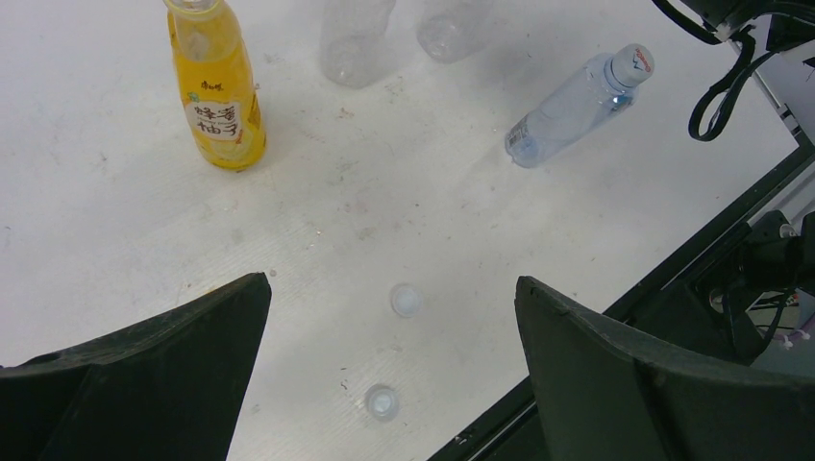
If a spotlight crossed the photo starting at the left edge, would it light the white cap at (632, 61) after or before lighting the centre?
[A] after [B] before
[A] after

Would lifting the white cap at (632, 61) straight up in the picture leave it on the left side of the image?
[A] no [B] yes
[A] no

